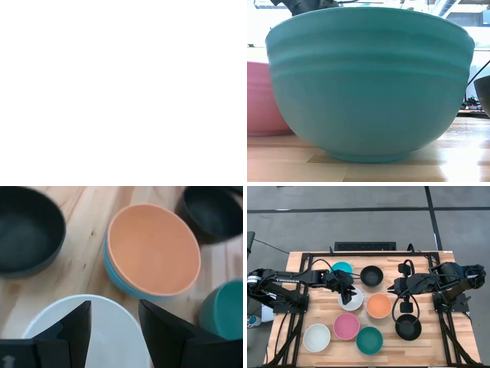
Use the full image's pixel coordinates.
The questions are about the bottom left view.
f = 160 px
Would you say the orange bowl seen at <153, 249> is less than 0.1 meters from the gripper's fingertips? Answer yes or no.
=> no
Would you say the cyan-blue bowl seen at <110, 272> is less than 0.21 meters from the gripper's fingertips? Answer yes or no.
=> yes
